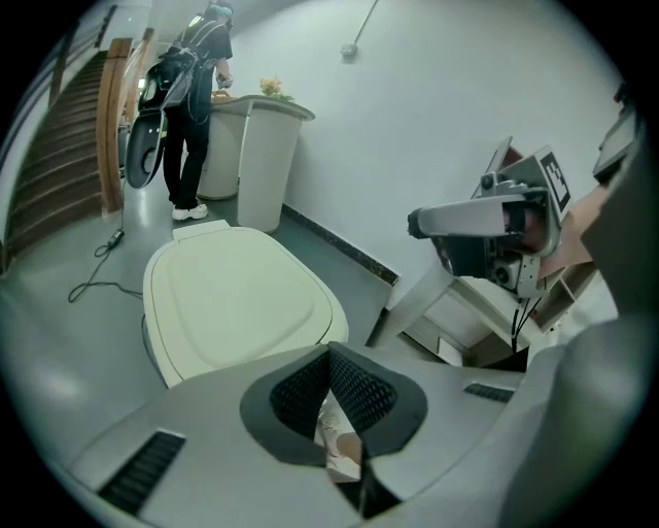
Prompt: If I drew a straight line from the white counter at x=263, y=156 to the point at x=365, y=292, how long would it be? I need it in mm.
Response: 966 mm

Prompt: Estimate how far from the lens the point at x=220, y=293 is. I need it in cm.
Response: 15.5 cm

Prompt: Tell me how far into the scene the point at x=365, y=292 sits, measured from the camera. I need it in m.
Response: 0.921 m

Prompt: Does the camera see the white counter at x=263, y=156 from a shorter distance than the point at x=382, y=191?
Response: yes

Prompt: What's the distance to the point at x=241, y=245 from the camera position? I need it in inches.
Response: 9.0 in

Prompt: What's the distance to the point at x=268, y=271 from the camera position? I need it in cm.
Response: 20.5 cm

